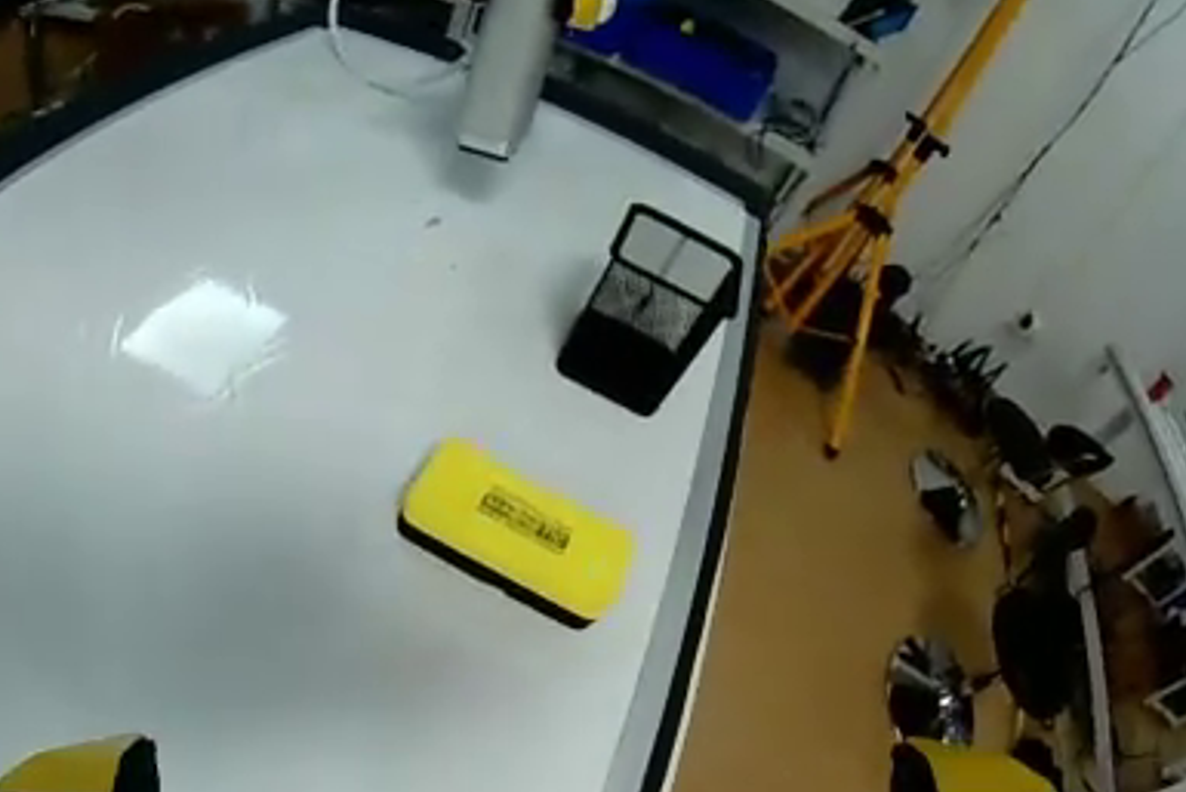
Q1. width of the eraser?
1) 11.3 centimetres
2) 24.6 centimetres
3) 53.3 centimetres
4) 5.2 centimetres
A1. 4

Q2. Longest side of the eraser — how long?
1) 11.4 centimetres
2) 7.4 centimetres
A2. 1

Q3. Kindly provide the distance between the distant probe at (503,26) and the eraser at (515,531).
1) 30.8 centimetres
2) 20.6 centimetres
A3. 1

